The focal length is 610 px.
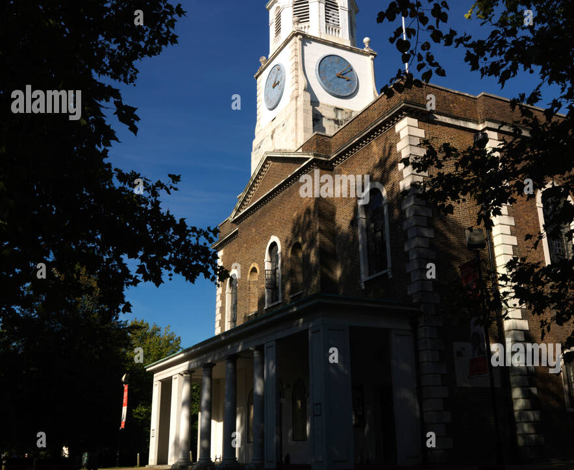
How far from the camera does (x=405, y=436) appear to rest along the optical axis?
59.6 feet

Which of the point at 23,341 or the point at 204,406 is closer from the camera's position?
the point at 23,341

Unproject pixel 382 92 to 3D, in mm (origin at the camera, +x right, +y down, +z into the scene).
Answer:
(1632, -2448, 10355)

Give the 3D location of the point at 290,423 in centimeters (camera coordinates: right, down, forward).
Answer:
(17, 782, 2569)

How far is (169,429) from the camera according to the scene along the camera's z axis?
31667mm

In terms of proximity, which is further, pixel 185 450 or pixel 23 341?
pixel 185 450

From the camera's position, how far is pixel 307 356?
80.0ft

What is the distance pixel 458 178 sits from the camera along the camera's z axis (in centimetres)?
1094

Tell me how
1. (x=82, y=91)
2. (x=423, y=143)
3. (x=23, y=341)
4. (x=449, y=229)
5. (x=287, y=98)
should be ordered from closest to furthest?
1. (x=82, y=91)
2. (x=423, y=143)
3. (x=23, y=341)
4. (x=449, y=229)
5. (x=287, y=98)

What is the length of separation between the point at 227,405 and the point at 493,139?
1411 centimetres

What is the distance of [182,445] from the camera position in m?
28.3

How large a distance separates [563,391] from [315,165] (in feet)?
41.8

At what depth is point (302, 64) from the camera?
43404 millimetres

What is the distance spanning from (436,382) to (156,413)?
18.3 metres

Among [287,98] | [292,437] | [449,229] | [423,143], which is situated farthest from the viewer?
[287,98]

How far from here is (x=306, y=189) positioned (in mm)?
25905

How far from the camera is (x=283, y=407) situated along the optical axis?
25.8 m

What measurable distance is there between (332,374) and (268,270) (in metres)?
11.6

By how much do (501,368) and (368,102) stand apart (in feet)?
97.3

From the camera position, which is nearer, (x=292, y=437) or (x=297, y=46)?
(x=292, y=437)

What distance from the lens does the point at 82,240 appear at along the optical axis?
11.6m

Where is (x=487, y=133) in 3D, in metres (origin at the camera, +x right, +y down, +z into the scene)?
(7.37, -3.73, 21.90)

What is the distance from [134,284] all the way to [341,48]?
122ft
